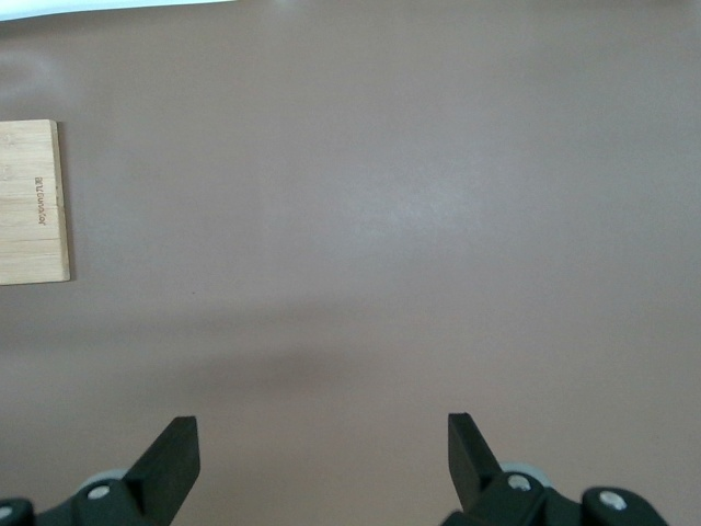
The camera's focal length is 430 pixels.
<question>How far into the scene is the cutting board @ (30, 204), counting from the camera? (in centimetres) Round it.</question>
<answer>62 cm</answer>
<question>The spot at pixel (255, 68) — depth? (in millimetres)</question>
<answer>628 mm</answer>
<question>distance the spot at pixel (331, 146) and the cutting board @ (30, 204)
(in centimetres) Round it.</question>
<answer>46 cm</answer>
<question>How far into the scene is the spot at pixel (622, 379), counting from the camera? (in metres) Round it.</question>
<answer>0.65 m</answer>
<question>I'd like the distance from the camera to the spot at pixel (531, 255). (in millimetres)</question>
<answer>640 mm</answer>
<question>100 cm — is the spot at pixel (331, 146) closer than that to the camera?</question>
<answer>Yes</answer>
